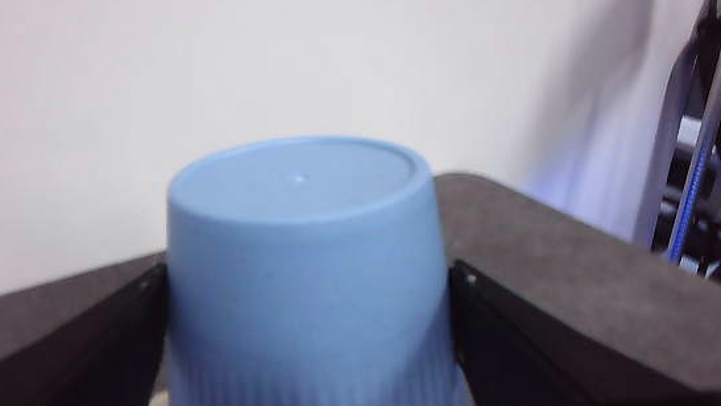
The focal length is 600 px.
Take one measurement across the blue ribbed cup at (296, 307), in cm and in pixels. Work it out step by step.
Physical span ≈ 5.7 cm
Endpoints: (171, 309), (449, 305)
Span in the image = √((449 − 171)² + (309 − 305)²) = 278 px
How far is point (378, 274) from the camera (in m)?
0.108
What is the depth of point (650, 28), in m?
1.065
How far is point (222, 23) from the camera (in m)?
0.647
